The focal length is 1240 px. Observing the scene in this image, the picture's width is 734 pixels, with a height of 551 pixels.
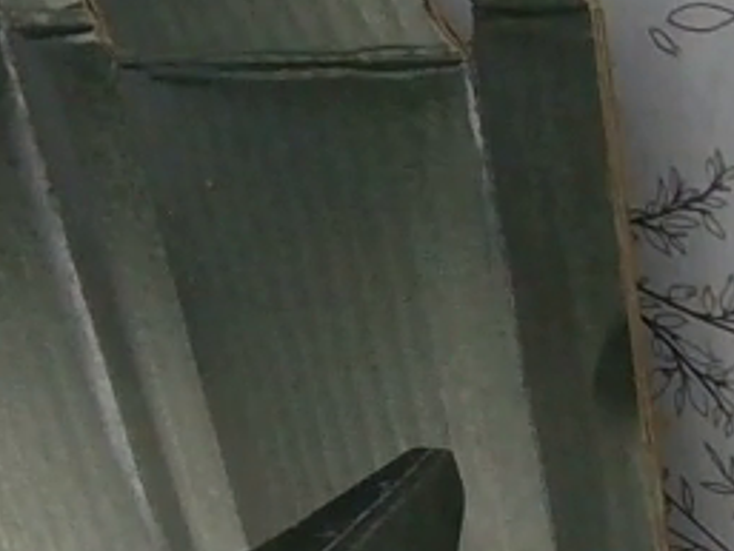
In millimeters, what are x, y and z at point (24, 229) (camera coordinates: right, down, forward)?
(-58, -8, 243)

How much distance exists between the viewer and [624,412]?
15.2 cm

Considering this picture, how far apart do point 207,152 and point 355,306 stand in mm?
34

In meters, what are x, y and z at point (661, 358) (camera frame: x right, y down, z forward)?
(0.040, 0.011, 0.165)

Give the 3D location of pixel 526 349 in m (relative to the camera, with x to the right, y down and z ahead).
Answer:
(0.021, 0.010, 0.165)

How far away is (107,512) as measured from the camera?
0.263 metres

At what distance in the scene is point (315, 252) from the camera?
193 mm

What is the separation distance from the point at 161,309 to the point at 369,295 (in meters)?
0.055

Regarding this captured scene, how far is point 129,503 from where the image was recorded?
258mm

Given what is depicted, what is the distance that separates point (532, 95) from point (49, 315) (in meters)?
0.129

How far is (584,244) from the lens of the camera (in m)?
0.148

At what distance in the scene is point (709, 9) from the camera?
0.143 metres

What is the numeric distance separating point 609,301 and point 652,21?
0.035m

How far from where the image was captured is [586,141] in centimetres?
14.2

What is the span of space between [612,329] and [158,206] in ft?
0.311

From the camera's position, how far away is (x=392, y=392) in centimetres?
19.3

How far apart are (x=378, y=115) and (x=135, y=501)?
116 mm

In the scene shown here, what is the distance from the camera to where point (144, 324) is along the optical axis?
0.770 ft
